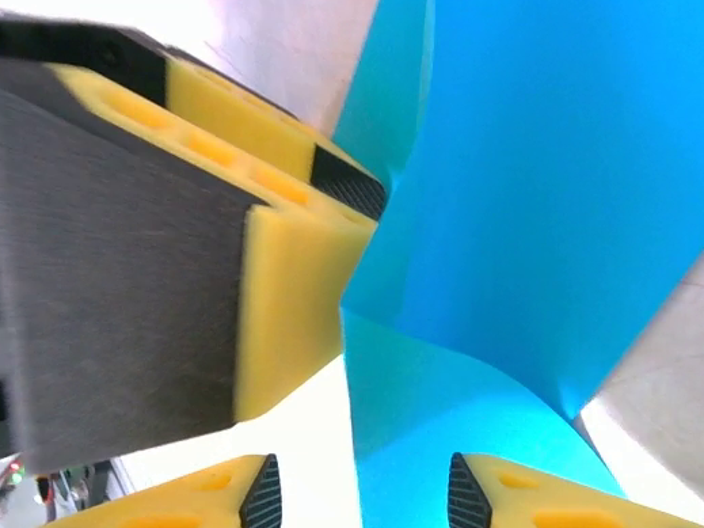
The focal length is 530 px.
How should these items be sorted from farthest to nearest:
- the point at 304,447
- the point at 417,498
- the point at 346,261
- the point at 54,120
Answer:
the point at 304,447 → the point at 417,498 → the point at 346,261 → the point at 54,120

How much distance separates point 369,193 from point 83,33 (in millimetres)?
75

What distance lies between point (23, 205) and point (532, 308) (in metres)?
0.092

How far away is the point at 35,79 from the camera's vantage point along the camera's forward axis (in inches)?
2.71

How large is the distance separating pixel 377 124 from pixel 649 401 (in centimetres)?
8.9

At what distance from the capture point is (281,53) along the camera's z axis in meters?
0.165

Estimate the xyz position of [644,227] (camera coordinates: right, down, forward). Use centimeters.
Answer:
(5.2, -0.6, 9.3)

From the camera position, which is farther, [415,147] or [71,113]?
[415,147]

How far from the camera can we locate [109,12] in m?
0.259

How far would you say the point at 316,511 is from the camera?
17.5 cm

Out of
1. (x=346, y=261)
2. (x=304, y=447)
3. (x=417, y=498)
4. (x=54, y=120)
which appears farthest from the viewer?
(x=304, y=447)

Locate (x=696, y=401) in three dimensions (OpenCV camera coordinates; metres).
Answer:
(0.059, 0.024, 0.090)

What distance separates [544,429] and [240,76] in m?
0.145

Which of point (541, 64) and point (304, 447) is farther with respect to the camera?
point (304, 447)

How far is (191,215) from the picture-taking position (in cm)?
6.9

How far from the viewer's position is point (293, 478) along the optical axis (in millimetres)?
184

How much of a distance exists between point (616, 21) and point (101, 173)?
0.290 feet

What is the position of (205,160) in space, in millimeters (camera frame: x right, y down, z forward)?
(-21, -15, 76)

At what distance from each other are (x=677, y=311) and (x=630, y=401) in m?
0.019

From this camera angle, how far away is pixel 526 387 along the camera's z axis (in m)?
0.113

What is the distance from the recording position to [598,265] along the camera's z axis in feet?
0.328

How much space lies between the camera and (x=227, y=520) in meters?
0.067

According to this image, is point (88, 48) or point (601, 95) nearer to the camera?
point (601, 95)
